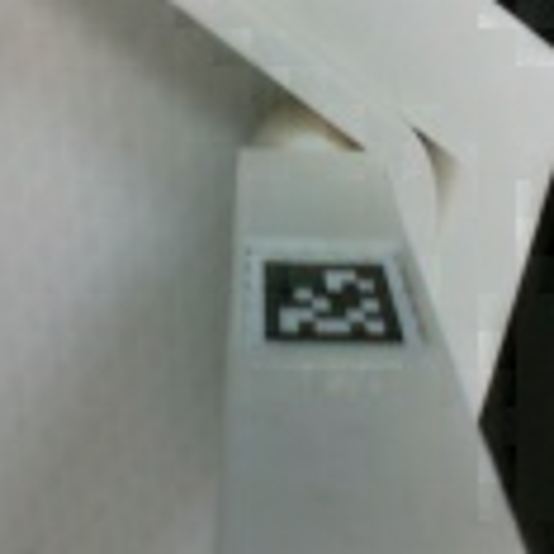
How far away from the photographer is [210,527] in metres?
0.206

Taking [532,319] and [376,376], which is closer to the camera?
[376,376]

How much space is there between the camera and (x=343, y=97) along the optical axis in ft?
0.525

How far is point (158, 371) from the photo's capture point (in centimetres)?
19.8

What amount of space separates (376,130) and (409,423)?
78 mm

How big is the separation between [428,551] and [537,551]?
0.155 m

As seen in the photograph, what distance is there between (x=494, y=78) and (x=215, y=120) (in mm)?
68

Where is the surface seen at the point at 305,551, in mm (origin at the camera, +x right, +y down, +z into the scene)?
(3, 15, 72)

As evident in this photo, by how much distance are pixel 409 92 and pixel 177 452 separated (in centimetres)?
8.5

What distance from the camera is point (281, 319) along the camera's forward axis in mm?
107

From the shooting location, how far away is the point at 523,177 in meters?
0.164

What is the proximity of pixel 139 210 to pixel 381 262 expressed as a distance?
0.087m

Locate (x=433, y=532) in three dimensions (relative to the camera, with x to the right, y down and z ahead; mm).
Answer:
(16, 14, 75)

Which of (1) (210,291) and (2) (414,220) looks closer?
(2) (414,220)

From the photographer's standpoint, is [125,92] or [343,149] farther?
[125,92]

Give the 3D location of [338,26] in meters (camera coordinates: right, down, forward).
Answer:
(0.013, -0.030, 0.158)

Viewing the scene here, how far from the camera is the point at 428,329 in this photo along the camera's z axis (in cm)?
10.5

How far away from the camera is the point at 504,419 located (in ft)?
0.675

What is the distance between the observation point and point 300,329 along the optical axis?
0.105 metres

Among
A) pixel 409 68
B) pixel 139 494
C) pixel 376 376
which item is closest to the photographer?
pixel 376 376

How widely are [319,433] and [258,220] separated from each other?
0.052 metres

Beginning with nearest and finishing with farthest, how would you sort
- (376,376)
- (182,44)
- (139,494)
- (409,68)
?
(376,376) → (409,68) → (182,44) → (139,494)

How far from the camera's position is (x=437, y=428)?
3.46 inches
